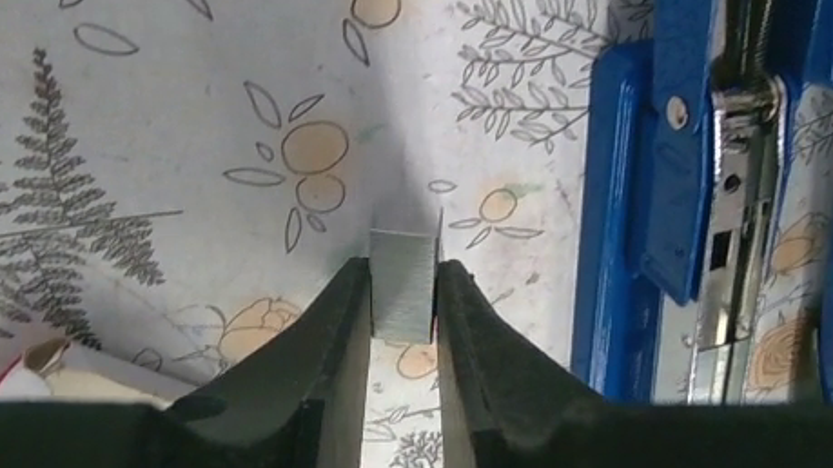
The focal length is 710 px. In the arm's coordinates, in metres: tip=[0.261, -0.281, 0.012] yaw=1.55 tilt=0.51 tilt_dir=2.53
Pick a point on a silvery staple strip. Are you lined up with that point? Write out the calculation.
Silvery staple strip: pixel (403, 258)
Going straight down, the gripper lands at: (400, 275)
Offset right in the image ≈ 0.000 m
Offset up in the image ≈ 0.007 m
Image right, in the arm's axes = (cos(yaw), sin(yaw)) = (cos(1.55), sin(1.55)) = (0.021, 1.000)
Image up, in the arm's axes = (-sin(yaw), cos(yaw)) = (-1.000, 0.021)
Move = offset right × image right + offset up × image up = 0.000 × (0.021, 1.000) + 0.007 × (-1.000, 0.021) = (-0.007, 0.000) m
Target = tip + move = (0.261, -0.281) + (-0.007, 0.000) = (0.254, -0.281) m
Length of the move = √((-0.007)² + 0.000²) = 0.007 m
Lined up (within 0.02 m)? 0.007 < 0.02, so yes
